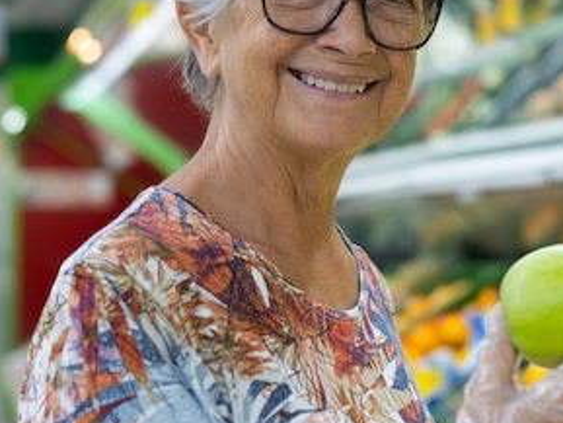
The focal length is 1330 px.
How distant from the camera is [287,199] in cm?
144

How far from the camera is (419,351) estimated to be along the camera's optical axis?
14.1ft

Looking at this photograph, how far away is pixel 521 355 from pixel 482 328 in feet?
9.10

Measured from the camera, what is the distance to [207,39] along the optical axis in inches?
56.4

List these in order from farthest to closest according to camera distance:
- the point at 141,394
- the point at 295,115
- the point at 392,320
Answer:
1. the point at 392,320
2. the point at 295,115
3. the point at 141,394

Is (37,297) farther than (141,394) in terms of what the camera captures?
Yes

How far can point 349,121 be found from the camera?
4.53 ft

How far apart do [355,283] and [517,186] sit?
2287mm

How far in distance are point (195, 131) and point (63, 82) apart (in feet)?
11.5

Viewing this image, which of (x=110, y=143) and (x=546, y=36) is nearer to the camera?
(x=546, y=36)

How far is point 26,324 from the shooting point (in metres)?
11.9

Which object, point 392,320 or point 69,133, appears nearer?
point 392,320

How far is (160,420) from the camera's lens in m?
1.13

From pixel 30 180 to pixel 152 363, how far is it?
1113 cm

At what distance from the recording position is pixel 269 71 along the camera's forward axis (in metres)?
1.35

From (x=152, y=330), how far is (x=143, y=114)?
8.15m

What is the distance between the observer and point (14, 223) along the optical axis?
38.7 feet

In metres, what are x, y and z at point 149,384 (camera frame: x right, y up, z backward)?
(-0.11, -0.15, -1.15)

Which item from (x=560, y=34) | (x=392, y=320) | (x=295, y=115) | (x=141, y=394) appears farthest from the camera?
(x=560, y=34)

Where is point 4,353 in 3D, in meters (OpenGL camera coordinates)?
(-2.48, -1.28, -12.23)

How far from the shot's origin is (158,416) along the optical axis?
1135mm

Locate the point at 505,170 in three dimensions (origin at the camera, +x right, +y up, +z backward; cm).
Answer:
(66, 12, -386)

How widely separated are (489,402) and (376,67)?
41 cm
